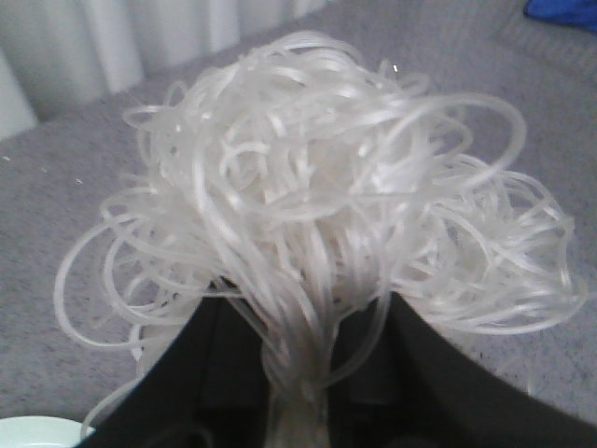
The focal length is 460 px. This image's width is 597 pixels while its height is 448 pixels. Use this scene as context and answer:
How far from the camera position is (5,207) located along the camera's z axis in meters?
0.389

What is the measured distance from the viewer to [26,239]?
1.216ft

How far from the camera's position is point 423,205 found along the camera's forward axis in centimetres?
11.5

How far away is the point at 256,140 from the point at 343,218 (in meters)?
0.030

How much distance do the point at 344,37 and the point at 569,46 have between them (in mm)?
297

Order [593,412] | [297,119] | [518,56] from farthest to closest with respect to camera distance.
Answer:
1. [518,56]
2. [593,412]
3. [297,119]

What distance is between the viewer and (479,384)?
0.232 feet

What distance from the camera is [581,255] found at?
390 mm

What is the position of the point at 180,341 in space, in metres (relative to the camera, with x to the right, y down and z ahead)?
(-0.022, 0.025, 0.084)

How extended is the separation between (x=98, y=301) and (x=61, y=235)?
0.243 ft

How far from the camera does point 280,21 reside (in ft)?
2.023

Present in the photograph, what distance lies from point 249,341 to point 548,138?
0.485 meters

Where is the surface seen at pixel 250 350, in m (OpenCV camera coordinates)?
(-0.009, 0.027, 0.084)

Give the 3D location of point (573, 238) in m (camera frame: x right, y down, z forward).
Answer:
(0.237, 0.030, 0.400)

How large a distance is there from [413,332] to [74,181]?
0.398m

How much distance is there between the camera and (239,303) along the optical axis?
0.095 metres

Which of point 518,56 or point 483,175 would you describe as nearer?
point 483,175

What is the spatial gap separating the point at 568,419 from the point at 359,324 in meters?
0.038

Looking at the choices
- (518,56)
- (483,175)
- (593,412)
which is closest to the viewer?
(483,175)

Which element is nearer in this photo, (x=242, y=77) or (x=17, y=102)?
(x=242, y=77)

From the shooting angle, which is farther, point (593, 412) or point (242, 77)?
point (593, 412)

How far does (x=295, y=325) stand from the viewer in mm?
91

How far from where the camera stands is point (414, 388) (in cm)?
7.4
